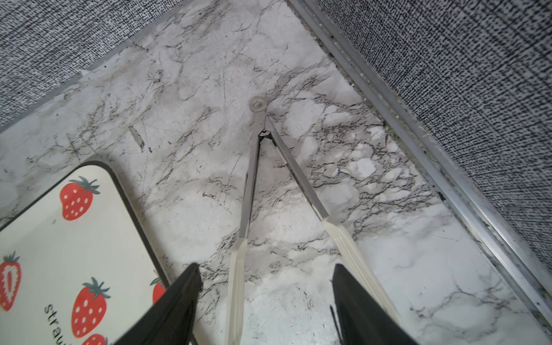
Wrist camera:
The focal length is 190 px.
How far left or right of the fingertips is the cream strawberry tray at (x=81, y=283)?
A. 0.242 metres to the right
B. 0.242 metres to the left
B
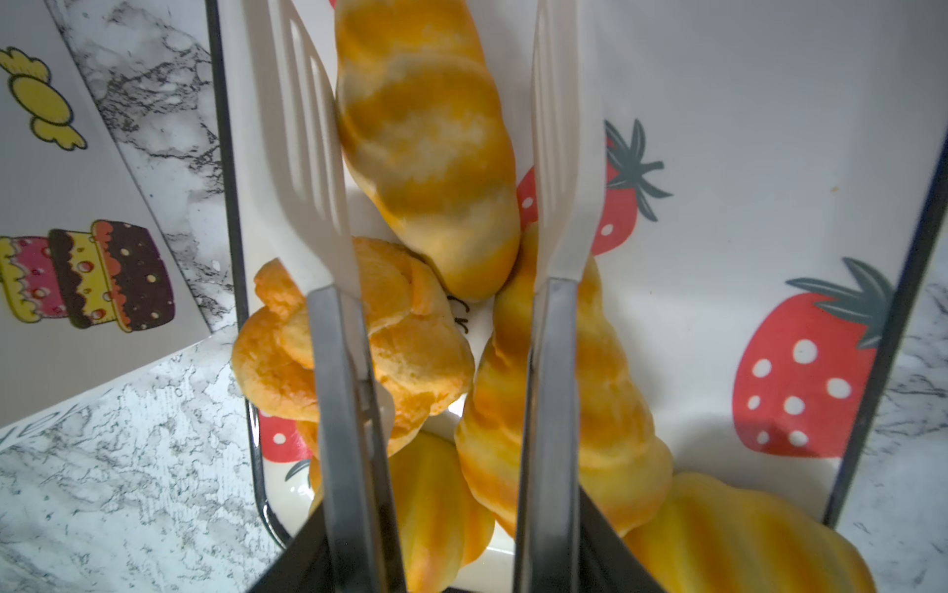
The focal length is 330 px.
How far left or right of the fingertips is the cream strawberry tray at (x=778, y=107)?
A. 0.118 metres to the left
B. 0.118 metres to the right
B
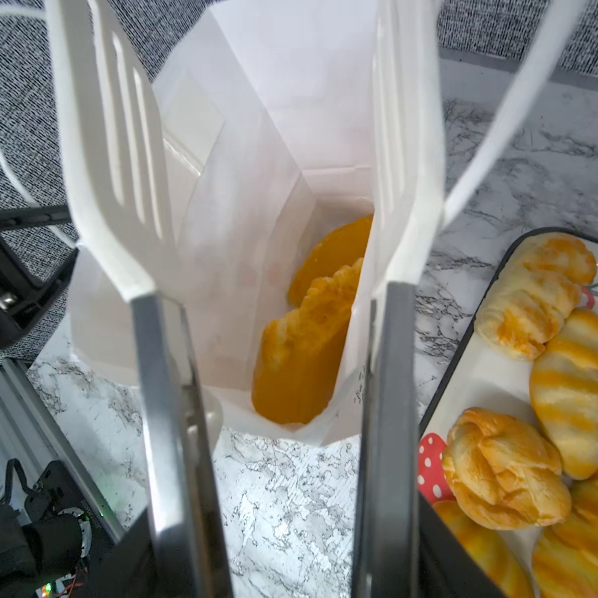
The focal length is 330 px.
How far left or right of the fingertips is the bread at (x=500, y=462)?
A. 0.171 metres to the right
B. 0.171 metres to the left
A
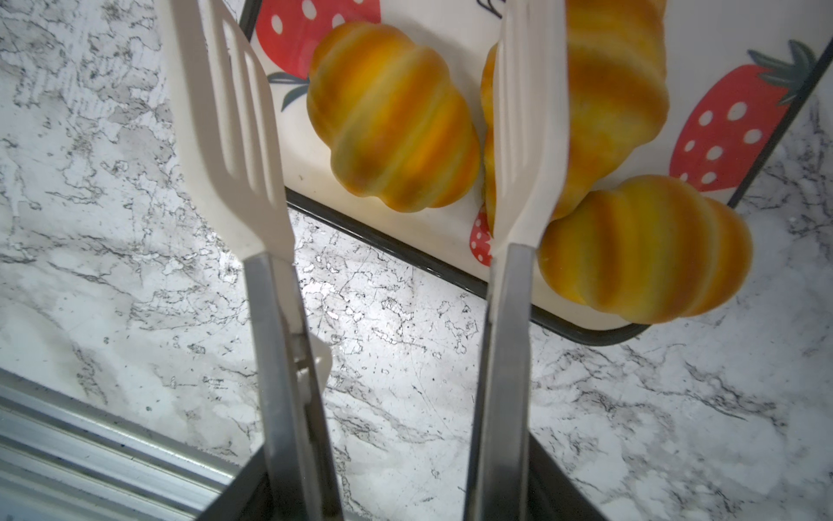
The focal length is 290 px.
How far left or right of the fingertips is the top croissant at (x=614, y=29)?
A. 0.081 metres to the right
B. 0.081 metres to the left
A
